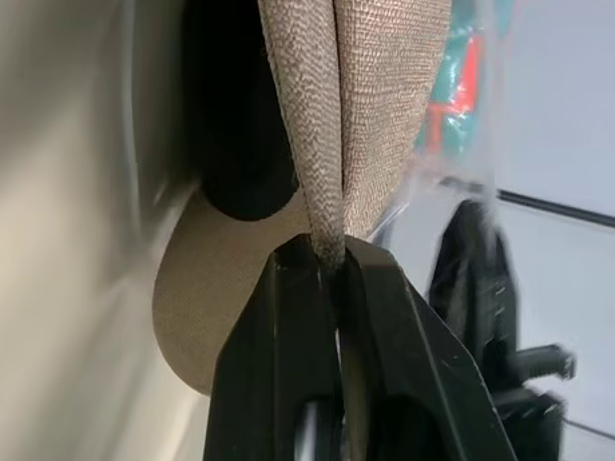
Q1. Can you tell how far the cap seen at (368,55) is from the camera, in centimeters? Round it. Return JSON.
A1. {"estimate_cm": 9}

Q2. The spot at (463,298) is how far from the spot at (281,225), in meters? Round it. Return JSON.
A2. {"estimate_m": 0.09}

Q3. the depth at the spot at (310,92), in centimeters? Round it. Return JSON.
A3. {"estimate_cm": 7}

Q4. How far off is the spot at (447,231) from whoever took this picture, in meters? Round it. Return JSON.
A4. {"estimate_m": 0.20}

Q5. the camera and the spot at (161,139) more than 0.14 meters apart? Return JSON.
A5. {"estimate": true}

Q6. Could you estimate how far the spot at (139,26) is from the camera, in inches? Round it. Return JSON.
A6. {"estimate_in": 6}

